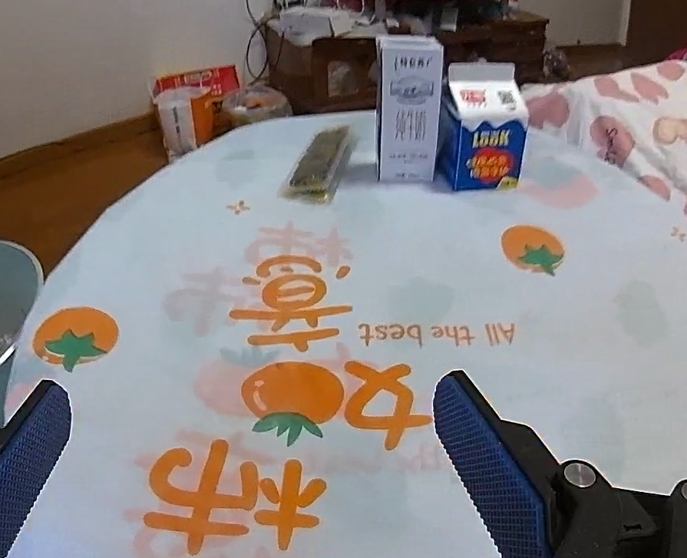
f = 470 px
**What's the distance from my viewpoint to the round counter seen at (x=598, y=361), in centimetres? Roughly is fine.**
About 28 cm from the camera.

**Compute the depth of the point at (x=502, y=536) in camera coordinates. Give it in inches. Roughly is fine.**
It's about 3 in away.

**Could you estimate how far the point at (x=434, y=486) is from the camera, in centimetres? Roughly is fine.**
Somewhere near 22 cm.

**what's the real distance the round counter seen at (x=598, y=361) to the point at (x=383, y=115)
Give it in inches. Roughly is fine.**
Roughly 11 in in a straight line.

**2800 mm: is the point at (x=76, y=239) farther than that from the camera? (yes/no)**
No.

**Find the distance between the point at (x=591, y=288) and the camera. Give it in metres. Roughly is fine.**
Roughly 0.33 m.

